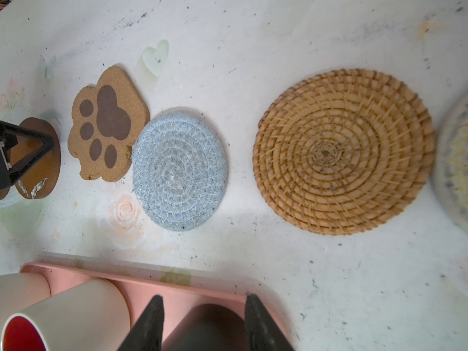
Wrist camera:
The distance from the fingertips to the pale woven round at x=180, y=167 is 123 mm.
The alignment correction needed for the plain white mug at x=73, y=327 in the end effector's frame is 109 mm to the left and 88 mm down.
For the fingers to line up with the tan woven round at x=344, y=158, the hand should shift 98 mm to the right.
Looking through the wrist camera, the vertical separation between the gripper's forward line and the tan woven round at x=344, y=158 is 43 mm up.
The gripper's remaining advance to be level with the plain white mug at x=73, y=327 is 45 mm.
